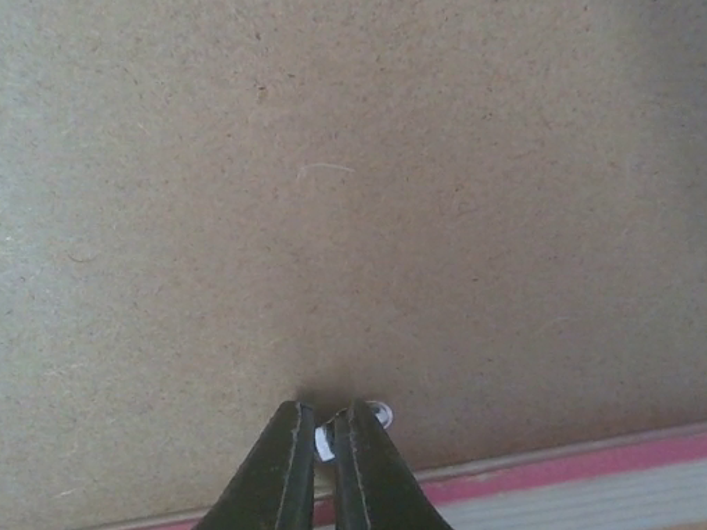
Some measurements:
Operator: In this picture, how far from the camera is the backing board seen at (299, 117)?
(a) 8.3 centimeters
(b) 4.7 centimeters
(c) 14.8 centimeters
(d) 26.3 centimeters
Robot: (a) 8.3 centimeters
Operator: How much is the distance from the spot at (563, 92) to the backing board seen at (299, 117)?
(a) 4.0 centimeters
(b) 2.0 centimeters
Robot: (a) 4.0 centimeters
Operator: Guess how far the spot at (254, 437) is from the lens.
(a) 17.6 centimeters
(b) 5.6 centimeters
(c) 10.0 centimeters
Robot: (c) 10.0 centimeters
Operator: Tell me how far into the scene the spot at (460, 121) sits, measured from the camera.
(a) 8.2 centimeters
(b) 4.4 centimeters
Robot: (a) 8.2 centimeters
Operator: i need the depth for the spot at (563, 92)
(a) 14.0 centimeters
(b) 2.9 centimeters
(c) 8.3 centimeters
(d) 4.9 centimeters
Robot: (c) 8.3 centimeters
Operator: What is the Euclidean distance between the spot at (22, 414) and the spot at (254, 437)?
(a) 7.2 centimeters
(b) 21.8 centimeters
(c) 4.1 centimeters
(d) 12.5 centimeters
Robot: (c) 4.1 centimeters
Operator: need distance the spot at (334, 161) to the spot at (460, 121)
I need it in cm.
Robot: 2.0 centimeters
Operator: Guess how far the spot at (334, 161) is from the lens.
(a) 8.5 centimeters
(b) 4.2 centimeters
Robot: (a) 8.5 centimeters
